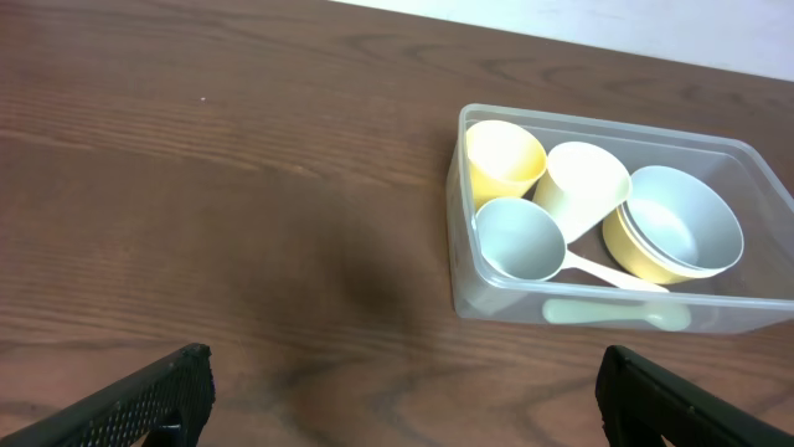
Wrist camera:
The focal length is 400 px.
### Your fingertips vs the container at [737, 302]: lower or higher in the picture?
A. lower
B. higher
A. lower

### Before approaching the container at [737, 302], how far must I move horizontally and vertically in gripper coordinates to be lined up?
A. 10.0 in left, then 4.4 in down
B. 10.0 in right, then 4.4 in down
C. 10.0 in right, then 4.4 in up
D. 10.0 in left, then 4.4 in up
B. 10.0 in right, then 4.4 in down

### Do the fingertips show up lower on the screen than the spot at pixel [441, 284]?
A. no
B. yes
B. yes

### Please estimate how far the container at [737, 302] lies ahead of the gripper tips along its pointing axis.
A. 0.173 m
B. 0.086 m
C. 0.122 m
A. 0.173 m

